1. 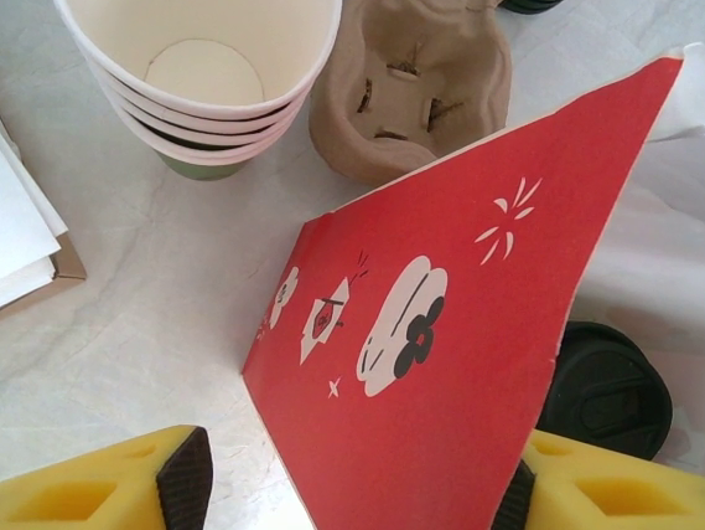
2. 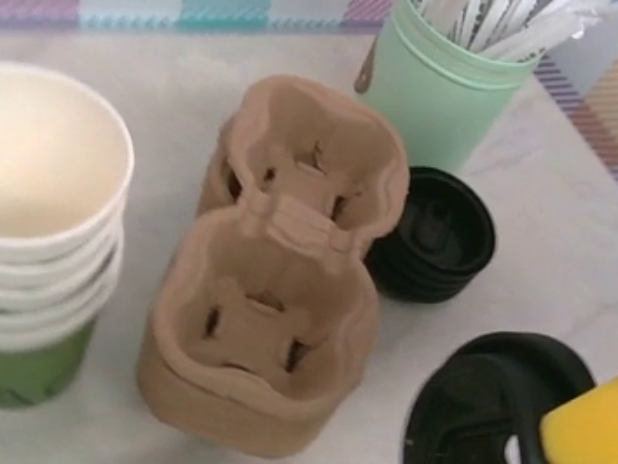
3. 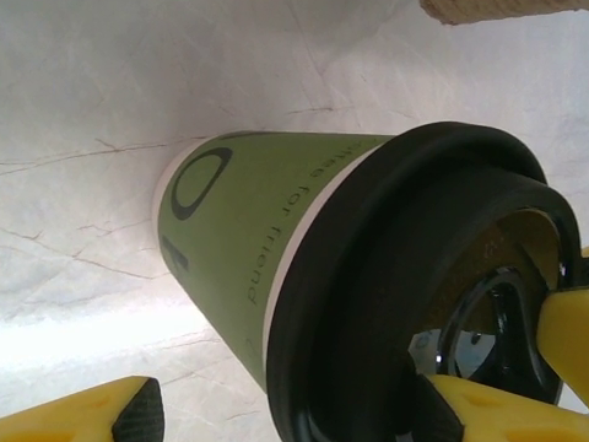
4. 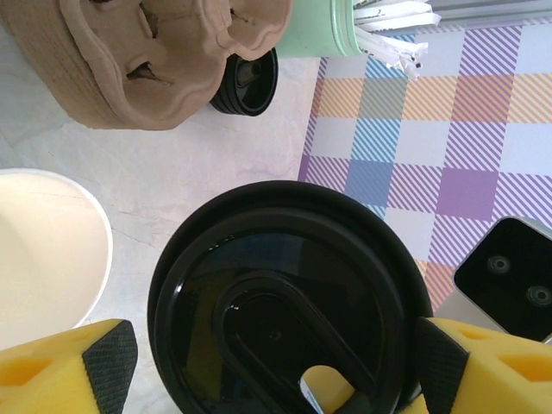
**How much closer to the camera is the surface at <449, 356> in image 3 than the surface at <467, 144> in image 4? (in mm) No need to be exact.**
517mm

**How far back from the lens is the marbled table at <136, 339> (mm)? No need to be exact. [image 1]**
295mm

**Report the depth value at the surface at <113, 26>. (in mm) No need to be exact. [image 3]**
153mm

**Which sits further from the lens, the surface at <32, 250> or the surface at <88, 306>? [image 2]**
the surface at <88, 306>

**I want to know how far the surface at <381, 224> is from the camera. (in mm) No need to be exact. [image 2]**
387mm

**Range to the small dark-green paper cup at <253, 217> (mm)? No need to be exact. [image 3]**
112mm

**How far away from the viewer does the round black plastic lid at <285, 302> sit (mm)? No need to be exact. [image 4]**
92mm

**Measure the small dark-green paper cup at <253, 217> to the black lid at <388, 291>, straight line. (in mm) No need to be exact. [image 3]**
40mm

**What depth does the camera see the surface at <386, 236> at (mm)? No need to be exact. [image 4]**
95mm

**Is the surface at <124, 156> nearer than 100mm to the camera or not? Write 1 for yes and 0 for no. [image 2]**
0

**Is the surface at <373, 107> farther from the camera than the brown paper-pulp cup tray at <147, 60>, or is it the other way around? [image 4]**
the surface at <373, 107>

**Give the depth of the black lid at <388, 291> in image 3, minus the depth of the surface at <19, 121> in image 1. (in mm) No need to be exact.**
-195mm

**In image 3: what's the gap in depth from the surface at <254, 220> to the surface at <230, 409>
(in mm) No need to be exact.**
114mm

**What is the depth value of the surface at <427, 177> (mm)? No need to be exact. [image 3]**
96mm

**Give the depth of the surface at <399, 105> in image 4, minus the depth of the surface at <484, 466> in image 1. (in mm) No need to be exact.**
600mm

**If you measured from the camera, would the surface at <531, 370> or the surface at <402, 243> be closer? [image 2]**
the surface at <531, 370>

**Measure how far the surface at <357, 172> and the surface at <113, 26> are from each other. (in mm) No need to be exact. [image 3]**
106mm

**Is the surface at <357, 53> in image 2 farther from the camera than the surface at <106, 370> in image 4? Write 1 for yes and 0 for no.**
1

